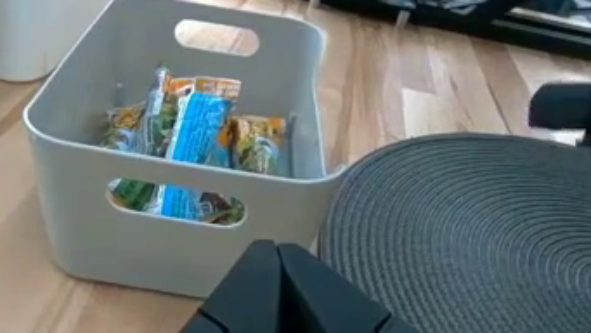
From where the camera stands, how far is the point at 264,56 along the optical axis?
1.316 ft

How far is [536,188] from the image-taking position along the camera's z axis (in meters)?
0.430

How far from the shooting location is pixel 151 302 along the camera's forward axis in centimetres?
27.2

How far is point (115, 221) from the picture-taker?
0.250m

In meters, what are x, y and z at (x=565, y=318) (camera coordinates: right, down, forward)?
(0.145, 0.082, 0.318)

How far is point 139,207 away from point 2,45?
21.0 centimetres

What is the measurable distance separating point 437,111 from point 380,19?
9.36 inches

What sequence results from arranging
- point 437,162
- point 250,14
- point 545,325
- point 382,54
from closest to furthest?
point 545,325 < point 250,14 < point 437,162 < point 382,54

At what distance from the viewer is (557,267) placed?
0.353m

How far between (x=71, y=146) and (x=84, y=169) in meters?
0.012

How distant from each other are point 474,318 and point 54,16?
0.357m

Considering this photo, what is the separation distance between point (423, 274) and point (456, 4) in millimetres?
522

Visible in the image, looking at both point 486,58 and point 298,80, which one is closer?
point 298,80

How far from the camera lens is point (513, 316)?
0.309m

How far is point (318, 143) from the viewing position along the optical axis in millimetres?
295

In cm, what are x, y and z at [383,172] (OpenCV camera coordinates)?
(6.0, 0.4, 40.3)

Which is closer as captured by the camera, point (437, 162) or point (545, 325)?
point (545, 325)

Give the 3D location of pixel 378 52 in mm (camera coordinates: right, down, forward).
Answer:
(87, -122, 618)

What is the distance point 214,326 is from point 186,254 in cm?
20.0

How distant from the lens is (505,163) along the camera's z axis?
451mm

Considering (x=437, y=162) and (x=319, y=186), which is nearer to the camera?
(x=319, y=186)

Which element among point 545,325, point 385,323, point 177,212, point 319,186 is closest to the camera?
point 385,323

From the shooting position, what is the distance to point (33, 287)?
0.263m
